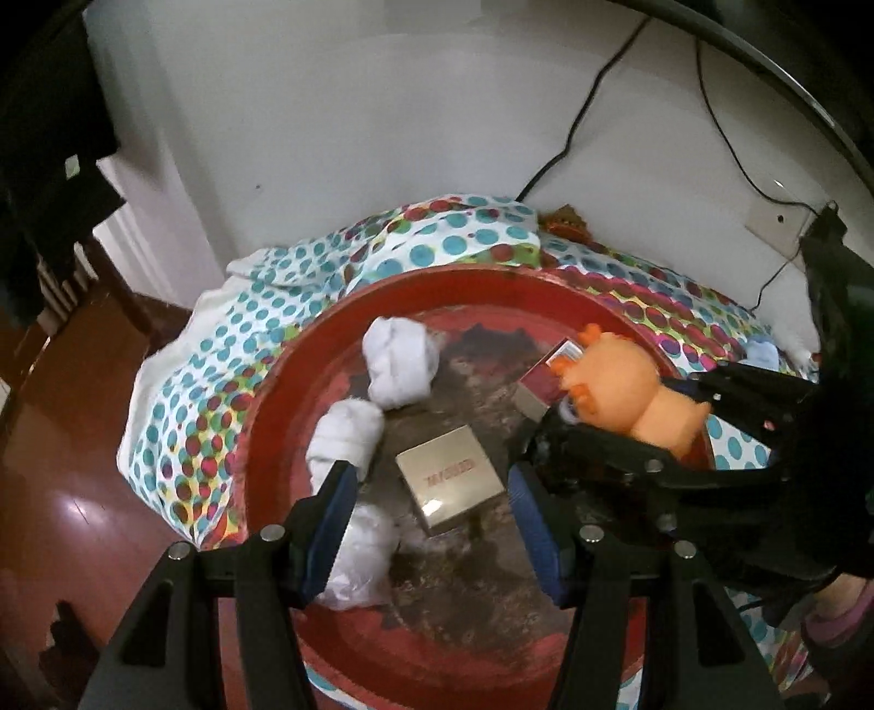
Comparing the toy and the beige box, the smaller distance from the camera belongs to the toy.
Edge to edge, the beige box spans five centimetres.
distance from the toy located at (628, 383) to the beige box located at (451, 481) is roughly ten centimetres
Of the two, the polka-dot cloth and the round red tray, the farther is the polka-dot cloth.
A string stretched from the round red tray located at (438, 278) to the polka-dot cloth located at (230, 383) would measure twenty-eight centimetres.
